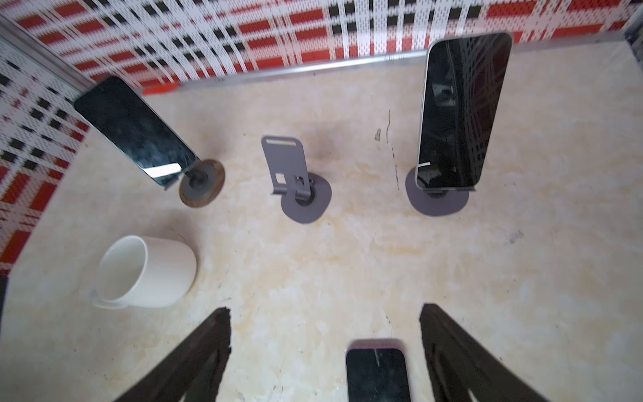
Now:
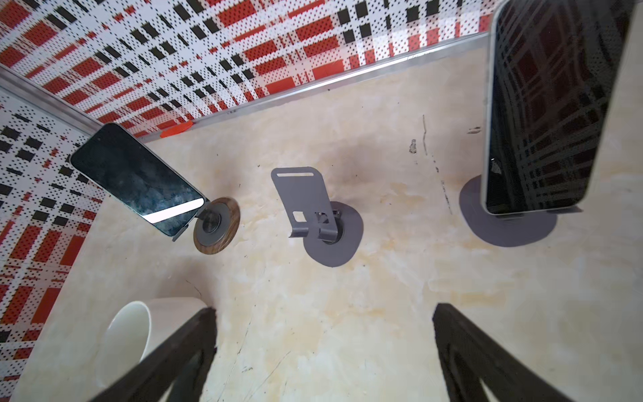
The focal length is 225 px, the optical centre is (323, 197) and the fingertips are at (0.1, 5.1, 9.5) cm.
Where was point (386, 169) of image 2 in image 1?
[355, 150]
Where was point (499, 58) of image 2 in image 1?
[432, 76]
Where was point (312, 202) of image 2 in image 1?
[293, 168]
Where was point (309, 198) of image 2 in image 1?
[290, 165]
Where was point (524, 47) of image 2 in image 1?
[450, 72]
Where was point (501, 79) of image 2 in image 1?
[435, 92]
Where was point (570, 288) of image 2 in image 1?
[467, 245]
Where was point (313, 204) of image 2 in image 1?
[294, 169]
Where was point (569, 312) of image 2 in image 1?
[463, 261]
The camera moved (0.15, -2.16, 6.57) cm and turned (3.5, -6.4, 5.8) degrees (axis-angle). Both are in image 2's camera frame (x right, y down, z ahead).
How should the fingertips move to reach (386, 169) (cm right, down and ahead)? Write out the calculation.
In image 1: (355, 150)
Lens distortion: small
Corrected for the turn = (355, 150) rotated by (-3.5, 6.4, -5.8) degrees = (376, 159)
Disparity in x = 376 − 386 = -10 px
Pixels from centre = 376 − 323 = 53 px
Depth = (focal length × move right − pixels from centre × move ahead) ÷ disparity = (225 × 0.15 − 53 × 6.57) ÷ (-10) = (33.75 − 348.21) ÷ (-10) = -314.46 ÷ (-10) = 31.4 cm
Right of the camera = (x − centre x) × depth ÷ focal length = (386 − 323) × 31.4 ÷ 225 = 8.8 cm
Down from the camera = (y − centre y) × depth ÷ focal length = (169 − 197) × 31.4 ÷ 225 = -3.9 cm
From the fingertips = (right, down, depth) − fingertips = (8.8, -3.9, 31.4) − (0.1, 5.1, 9.5) = (8.7, -9.0, 21.9) cm
Between the fingers? no
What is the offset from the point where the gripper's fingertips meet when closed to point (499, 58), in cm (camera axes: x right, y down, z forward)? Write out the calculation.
In image 1: (432, 76)
Lens distortion: small
Corrected for the turn = (432, 76) rotated by (-3.5, 6.4, -5.8) degrees = (448, 75)
Disparity in x = 448 − 499 = -51 px
Pixels from centre = 448 − 323 = 125 px
Depth = (focal length × move right − pixels from centre × move ahead) ÷ disparity = (225 × 0.15 − 125 × 6.57) ÷ (-51) = (33.75 − 821.25) ÷ (-51) = -787.5 ÷ (-51) = 15.4 cm
Right of the camera ≈ 12.0 cm
Down from the camera ≈ -8.9 cm
From the fingertips = (right, down, depth) − fingertips = (12.0, -8.9, 15.4) − (0.1, 5.1, 9.5) = (11.9, -14.0, 5.9) cm
Between the fingers? no
